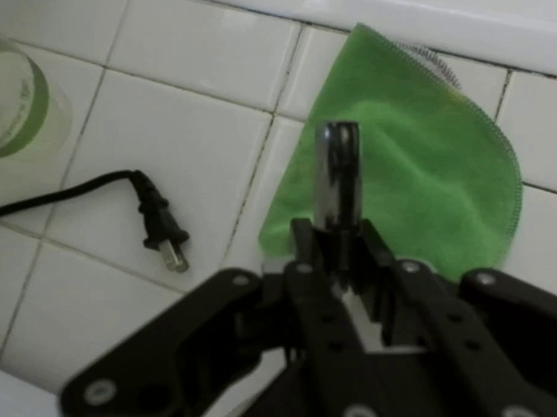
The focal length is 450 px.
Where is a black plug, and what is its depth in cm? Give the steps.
Pixel: (167, 236)
Endpoints: (135, 191), (185, 270)
Size in pixels = √((185 − 135)² + (270 − 191)²) = 93 px
Real size ≈ 5.3 cm
Distance = focal length × real size ÷ size in pixels = 450 × 5.3 ÷ 93 = 25.6 cm
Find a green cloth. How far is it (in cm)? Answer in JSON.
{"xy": [441, 206], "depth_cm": 20.9}
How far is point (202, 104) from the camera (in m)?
0.264
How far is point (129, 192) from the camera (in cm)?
26.5
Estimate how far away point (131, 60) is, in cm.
27.6
